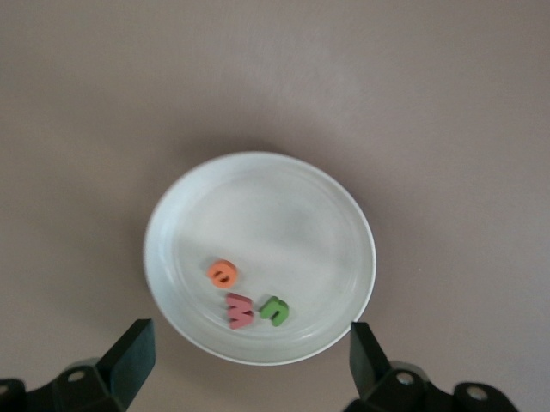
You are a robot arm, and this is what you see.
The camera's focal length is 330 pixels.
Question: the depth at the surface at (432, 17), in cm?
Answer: 25.1

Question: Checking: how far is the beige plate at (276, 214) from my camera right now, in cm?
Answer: 29.4

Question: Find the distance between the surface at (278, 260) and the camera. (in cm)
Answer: 30.6

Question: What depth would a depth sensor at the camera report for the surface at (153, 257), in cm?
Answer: 29.3

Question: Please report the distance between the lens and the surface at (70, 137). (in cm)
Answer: 29.1

